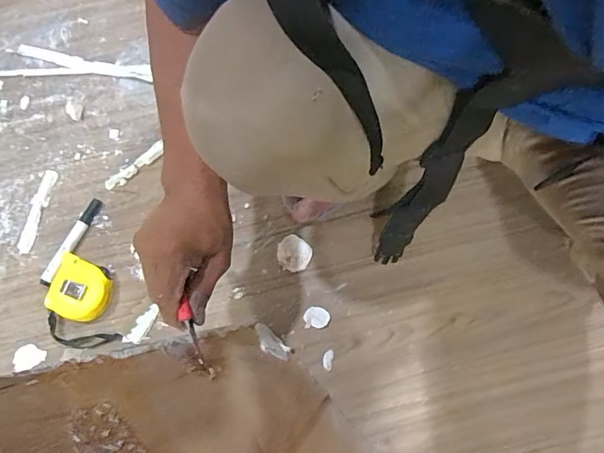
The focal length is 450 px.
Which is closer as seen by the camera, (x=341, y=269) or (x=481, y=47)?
(x=481, y=47)

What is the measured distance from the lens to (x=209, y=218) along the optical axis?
39.9 centimetres

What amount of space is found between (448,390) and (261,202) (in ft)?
1.161

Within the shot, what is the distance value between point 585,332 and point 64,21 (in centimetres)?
91.6

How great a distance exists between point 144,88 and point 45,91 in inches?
6.41

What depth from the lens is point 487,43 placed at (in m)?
0.273

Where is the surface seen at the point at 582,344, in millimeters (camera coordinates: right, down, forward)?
(357, 152, 570)

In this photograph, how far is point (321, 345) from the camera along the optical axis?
0.575 meters

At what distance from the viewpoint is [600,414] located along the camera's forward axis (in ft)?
1.757

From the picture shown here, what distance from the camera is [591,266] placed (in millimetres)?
489

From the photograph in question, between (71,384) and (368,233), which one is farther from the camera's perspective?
(368,233)

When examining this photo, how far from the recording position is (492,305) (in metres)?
0.591

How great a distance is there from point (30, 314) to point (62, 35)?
0.463 metres

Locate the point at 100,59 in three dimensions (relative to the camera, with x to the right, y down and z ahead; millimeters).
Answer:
(-322, -263, 734)

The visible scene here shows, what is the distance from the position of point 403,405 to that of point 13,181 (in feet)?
2.100

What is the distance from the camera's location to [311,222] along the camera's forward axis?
633mm

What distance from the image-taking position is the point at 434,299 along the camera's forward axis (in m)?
0.597

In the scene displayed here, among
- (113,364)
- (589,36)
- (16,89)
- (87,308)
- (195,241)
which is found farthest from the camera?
(16,89)

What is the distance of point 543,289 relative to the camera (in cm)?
59.4

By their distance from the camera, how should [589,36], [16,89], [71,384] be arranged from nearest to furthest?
[589,36] → [71,384] → [16,89]

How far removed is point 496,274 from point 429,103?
1.178ft

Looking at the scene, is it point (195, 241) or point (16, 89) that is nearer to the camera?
point (195, 241)

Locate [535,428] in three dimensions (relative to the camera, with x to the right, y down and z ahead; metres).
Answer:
(0.287, 0.250, 0.537)
